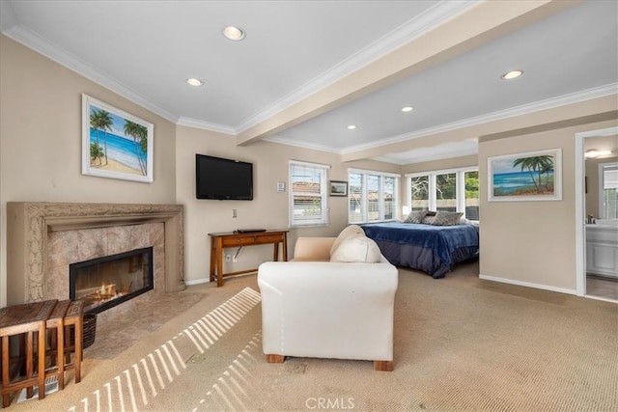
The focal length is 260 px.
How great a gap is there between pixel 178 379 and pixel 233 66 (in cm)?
247

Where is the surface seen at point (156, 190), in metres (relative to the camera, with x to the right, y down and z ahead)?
(-1.92, -0.20, 3.29)

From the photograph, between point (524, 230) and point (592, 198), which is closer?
point (524, 230)

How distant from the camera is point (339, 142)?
16.5 ft

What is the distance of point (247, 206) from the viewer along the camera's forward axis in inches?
169

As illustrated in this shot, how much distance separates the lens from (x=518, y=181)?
3652mm

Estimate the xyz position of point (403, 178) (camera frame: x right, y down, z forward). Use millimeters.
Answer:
(2601, -747, 7180)

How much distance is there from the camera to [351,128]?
4.16 m

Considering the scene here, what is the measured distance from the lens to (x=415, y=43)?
71.8 inches

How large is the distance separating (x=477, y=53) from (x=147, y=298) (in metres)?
4.09

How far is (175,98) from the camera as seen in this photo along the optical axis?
3.02 metres

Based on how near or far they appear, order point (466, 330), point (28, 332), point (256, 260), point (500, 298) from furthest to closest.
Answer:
point (256, 260) > point (500, 298) > point (466, 330) > point (28, 332)

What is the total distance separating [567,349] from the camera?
2.00 metres

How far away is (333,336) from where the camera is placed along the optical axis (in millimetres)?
1761

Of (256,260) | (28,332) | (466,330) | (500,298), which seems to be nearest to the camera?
(28,332)

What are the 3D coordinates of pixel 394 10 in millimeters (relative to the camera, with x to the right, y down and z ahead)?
(543, -1245, 1650)

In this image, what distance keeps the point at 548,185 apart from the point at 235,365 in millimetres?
4238

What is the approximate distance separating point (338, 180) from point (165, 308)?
390 cm

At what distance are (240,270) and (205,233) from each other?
2.77 feet

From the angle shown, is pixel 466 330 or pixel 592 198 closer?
pixel 466 330

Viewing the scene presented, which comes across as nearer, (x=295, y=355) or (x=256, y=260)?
(x=295, y=355)

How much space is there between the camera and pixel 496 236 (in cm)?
386

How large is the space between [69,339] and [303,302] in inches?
70.1
